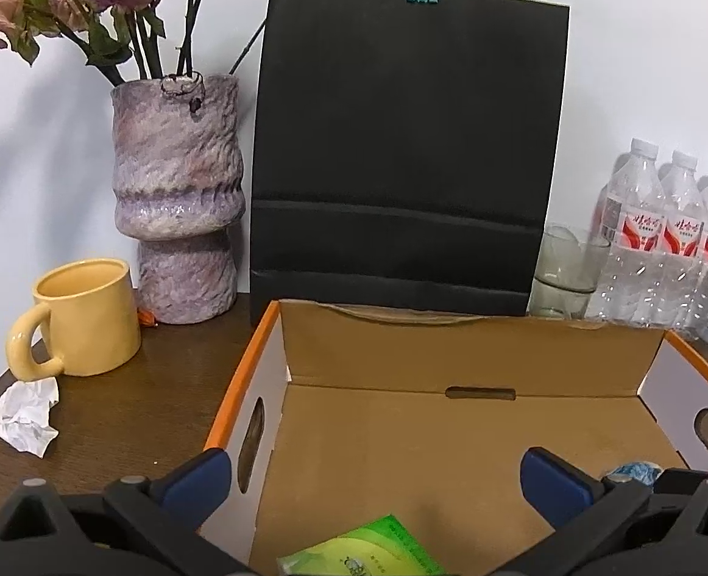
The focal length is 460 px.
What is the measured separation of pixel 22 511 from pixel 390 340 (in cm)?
28.5

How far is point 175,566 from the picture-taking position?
0.059m

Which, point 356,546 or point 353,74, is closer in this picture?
point 356,546

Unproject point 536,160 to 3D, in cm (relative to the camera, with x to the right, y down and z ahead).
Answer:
(15.0, -11.0, 35.0)

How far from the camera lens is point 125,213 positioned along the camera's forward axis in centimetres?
38.7

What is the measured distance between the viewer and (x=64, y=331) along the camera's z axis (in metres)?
0.325

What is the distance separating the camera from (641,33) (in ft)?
1.279

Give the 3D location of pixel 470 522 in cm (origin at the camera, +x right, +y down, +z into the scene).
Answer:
(6.7, 13.4, 23.1)

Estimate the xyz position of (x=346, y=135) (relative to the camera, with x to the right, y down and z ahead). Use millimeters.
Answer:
(-7, -127, 367)

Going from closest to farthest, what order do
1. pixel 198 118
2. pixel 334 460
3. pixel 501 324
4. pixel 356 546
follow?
pixel 356 546 → pixel 334 460 → pixel 501 324 → pixel 198 118

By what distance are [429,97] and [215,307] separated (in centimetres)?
28.7

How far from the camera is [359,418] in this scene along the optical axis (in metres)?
0.319

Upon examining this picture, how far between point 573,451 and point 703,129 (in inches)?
17.55

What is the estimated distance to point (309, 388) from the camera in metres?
0.348

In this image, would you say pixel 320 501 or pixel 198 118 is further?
pixel 198 118

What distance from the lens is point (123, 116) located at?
354mm

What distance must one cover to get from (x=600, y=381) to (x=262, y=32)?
479 mm

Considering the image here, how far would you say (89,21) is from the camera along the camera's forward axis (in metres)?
0.312

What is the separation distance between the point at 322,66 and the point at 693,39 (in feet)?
1.481

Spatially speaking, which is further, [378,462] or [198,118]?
[198,118]

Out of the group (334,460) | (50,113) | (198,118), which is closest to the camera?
(334,460)

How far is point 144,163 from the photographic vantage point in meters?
0.364

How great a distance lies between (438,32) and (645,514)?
369mm
